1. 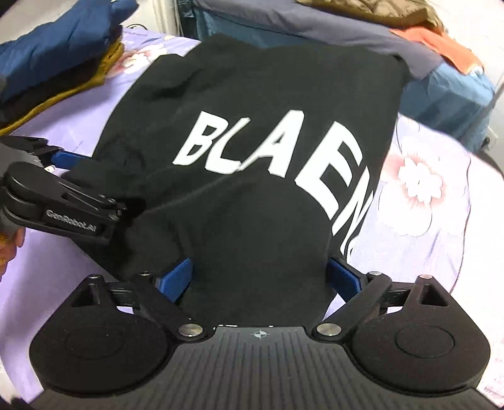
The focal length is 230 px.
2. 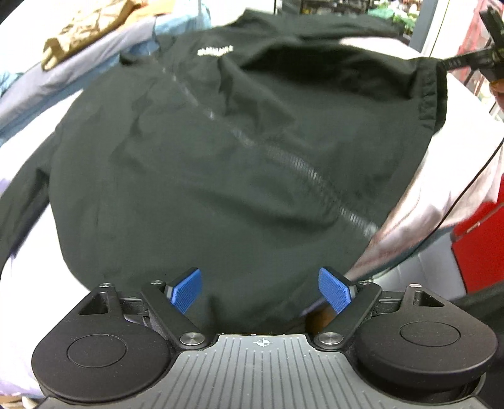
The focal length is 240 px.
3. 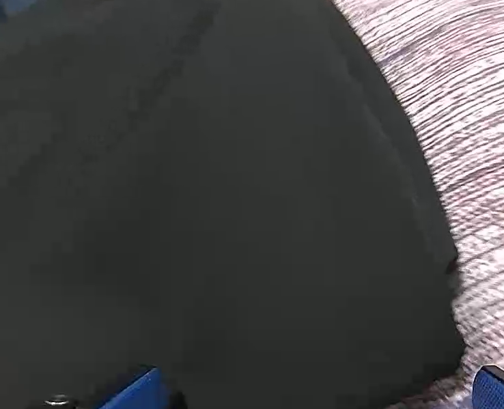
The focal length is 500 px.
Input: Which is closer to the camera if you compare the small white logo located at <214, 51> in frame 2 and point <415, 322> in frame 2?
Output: point <415, 322> in frame 2
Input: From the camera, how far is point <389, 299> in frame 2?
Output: 84 mm
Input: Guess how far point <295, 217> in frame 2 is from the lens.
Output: 206 mm
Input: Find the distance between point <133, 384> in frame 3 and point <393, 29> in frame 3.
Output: 202 mm
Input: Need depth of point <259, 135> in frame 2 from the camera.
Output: 266 mm
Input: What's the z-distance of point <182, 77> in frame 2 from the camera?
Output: 364 mm
